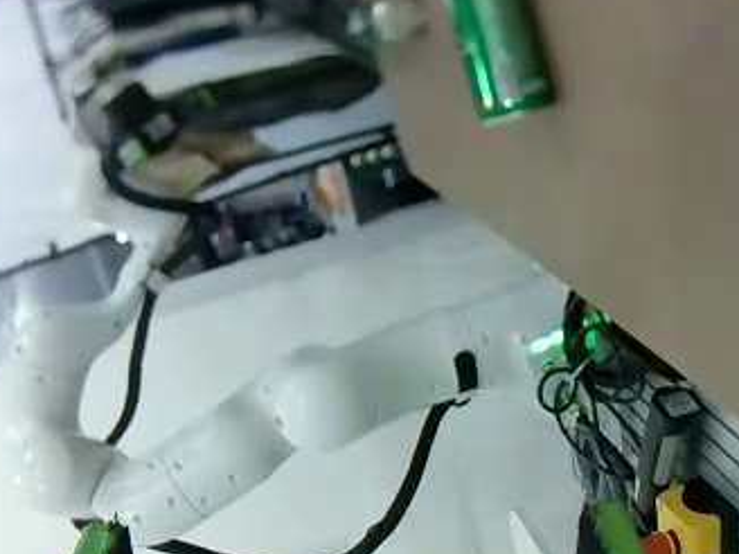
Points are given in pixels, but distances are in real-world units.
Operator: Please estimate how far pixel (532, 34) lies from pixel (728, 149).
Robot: 20.4 cm
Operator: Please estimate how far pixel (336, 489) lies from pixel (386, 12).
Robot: 113.9 cm
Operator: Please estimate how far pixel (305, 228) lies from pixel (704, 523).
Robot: 154.6 cm
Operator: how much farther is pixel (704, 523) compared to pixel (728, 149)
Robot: 36.2 cm
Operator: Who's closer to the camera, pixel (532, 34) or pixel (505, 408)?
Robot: Pixel (532, 34)
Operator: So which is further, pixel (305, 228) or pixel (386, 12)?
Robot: Pixel (305, 228)
